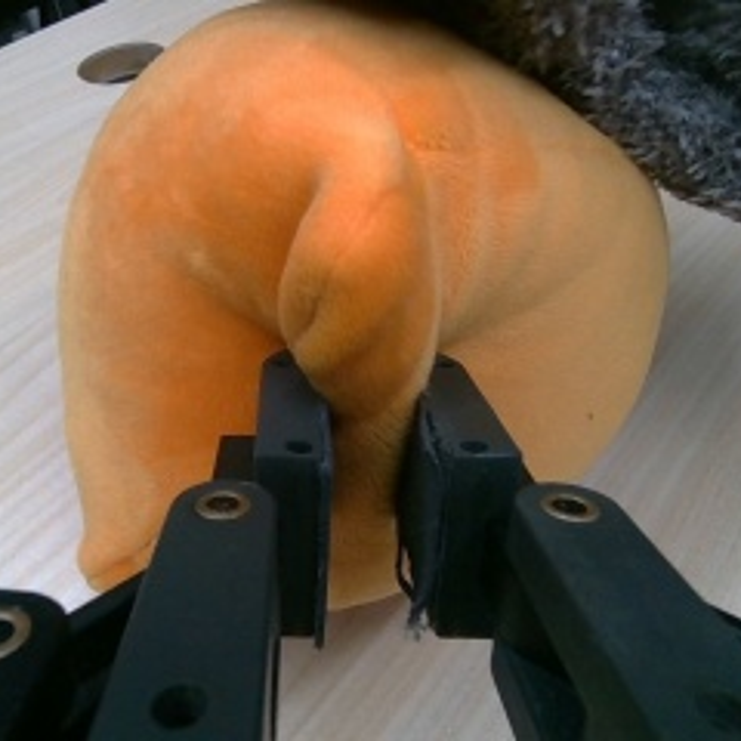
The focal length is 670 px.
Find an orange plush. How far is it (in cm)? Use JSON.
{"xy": [350, 205], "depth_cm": 8.0}
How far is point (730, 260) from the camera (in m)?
0.223
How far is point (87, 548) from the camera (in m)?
0.147
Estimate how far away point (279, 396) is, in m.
0.090
